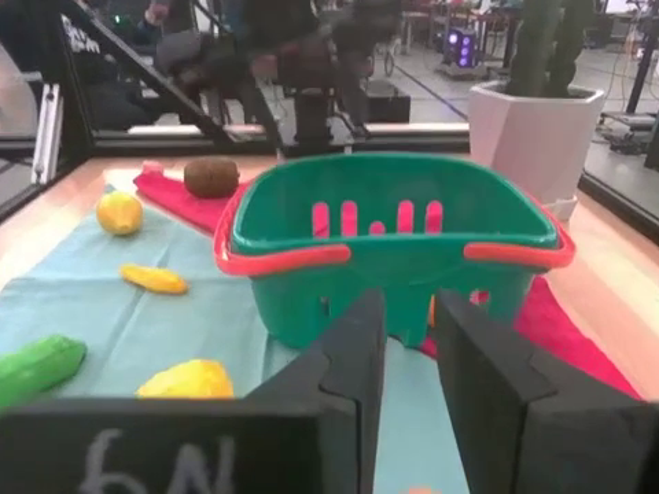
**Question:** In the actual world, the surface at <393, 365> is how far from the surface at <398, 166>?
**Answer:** 18.2 centimeters

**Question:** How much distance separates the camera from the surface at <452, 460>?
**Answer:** 24.3 centimeters

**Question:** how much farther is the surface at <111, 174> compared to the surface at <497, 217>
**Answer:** 30.4 centimeters

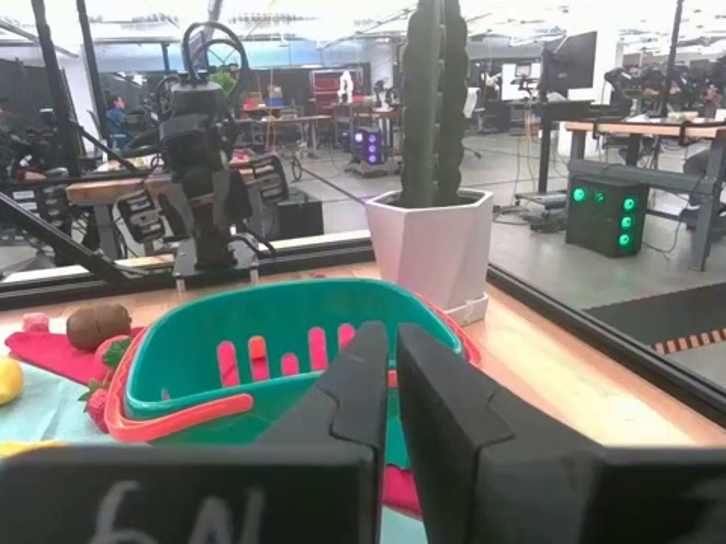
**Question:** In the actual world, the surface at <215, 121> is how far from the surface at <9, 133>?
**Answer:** 188.4 centimeters

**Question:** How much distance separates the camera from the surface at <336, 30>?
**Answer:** 455.9 centimeters

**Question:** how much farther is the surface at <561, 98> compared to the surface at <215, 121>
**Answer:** 297.4 centimeters

